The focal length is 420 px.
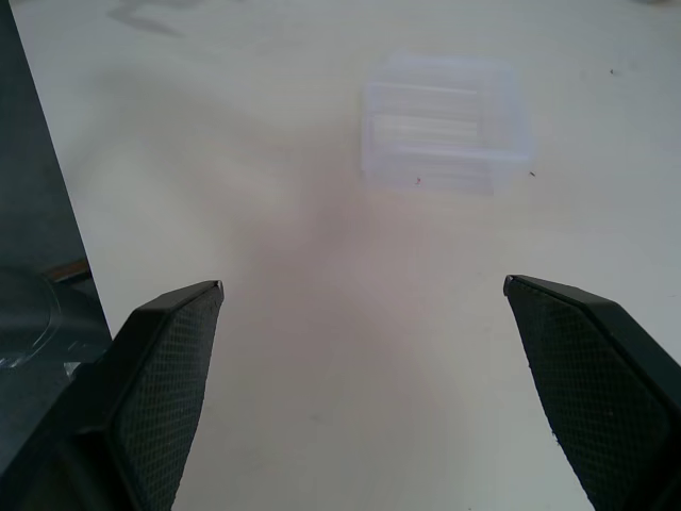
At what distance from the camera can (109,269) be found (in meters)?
0.26

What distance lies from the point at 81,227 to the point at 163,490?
10.15 inches

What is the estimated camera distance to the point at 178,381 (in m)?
0.07

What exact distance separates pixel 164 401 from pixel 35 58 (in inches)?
17.13

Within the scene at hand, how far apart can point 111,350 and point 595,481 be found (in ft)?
0.27

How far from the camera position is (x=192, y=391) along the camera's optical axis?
0.08 metres

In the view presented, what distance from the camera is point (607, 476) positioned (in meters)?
0.07

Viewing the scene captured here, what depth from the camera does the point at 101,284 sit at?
0.25m

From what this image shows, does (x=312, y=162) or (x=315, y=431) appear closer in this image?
(x=315, y=431)

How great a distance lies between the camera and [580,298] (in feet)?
0.26

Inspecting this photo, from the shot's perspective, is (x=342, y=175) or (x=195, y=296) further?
(x=342, y=175)

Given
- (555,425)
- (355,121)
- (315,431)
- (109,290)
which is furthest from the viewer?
(355,121)

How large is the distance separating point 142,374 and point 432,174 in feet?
0.94

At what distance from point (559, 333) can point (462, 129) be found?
296mm

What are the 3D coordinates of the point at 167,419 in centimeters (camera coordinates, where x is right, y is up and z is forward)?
(-2.7, -2.8, 6.9)

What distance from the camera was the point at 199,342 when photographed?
0.294ft

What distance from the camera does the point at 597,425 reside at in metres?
0.07

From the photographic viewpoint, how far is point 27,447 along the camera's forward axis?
0.176ft

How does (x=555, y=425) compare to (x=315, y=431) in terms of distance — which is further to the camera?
(x=315, y=431)

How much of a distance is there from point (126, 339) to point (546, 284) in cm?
8.4

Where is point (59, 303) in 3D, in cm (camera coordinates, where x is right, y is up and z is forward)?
(-31.8, -6.1, 48.6)

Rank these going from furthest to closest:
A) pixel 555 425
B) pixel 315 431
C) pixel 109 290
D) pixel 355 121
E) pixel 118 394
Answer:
pixel 355 121
pixel 109 290
pixel 315 431
pixel 555 425
pixel 118 394

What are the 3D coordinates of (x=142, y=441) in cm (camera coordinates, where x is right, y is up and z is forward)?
(-2.8, -2.8, 6.1)
